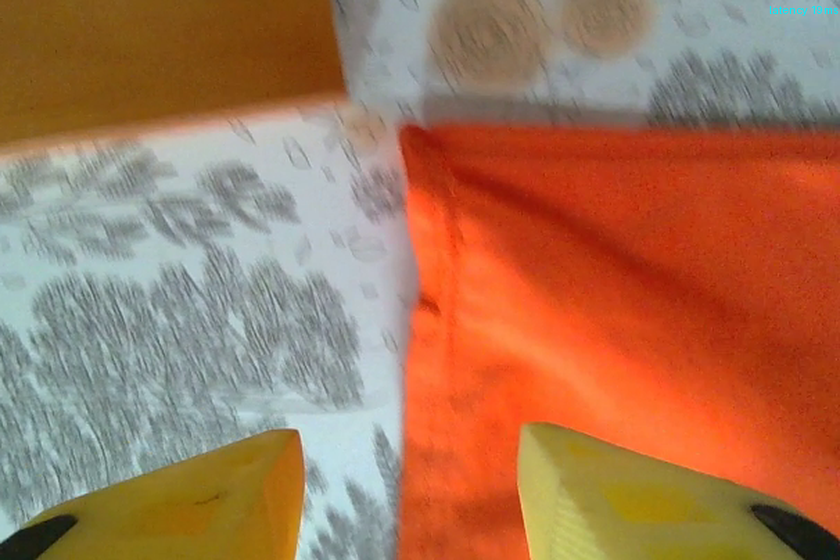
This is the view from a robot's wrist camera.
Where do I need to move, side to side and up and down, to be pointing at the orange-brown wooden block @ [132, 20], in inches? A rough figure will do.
3 left, 3 up
